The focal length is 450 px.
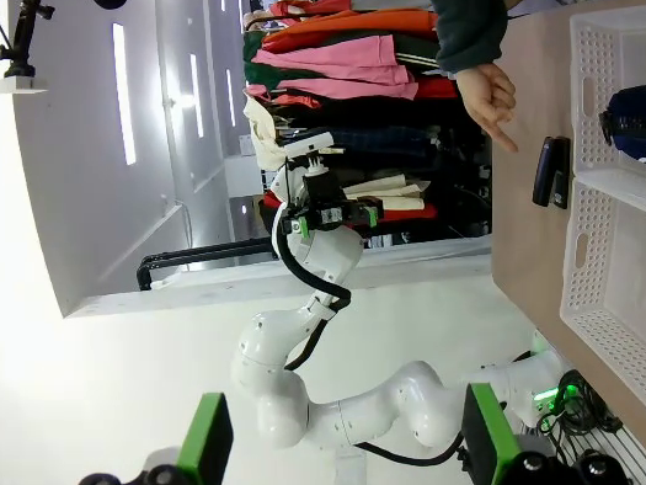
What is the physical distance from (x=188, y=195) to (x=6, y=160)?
2328mm

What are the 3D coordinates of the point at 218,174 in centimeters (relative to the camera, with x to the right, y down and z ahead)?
(-118.8, -78.1, 494.6)

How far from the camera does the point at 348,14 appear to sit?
170.4 centimetres

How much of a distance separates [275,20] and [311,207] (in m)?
1.697

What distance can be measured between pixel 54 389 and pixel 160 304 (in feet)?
2.864

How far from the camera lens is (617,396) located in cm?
53.1

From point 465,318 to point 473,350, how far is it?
7.50 inches

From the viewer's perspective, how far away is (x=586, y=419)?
2.564 ft

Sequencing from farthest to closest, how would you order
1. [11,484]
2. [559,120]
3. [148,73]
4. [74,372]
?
[148,73] > [11,484] > [74,372] > [559,120]

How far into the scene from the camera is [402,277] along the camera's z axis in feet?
6.454

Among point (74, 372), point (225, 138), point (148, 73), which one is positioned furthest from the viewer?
point (225, 138)

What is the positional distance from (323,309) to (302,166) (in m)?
0.291

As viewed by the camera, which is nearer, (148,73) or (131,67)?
(131,67)

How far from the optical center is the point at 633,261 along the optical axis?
49.6 centimetres

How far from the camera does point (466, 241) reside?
2271mm

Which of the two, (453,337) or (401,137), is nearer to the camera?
(401,137)

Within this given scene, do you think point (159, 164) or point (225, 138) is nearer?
point (159, 164)

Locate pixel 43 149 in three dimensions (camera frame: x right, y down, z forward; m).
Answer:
(-1.334, -0.460, 1.817)

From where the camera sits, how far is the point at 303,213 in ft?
2.296

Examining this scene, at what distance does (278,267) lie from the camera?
213.4 centimetres

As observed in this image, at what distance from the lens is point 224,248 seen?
6.941 ft

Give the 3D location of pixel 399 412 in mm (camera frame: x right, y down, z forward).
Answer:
(172, 388, 956)

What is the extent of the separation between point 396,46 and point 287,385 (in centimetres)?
135.2
